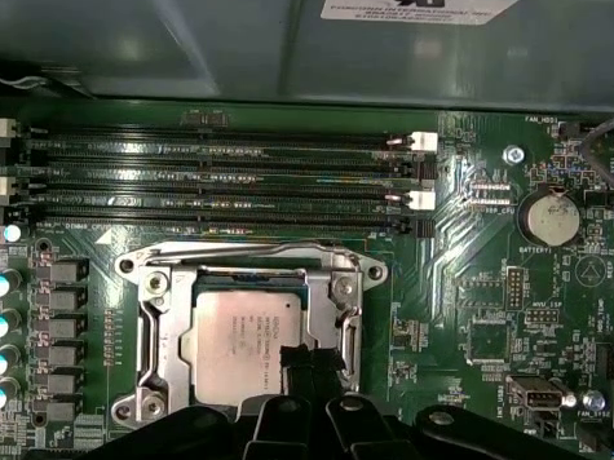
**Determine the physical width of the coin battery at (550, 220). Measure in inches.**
Around 0.9 in across.

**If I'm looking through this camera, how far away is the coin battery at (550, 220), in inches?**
Somewhere near 7.5 in.

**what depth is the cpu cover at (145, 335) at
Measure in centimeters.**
It's 18.8 cm away.

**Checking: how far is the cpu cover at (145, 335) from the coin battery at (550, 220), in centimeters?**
About 15.7 cm.

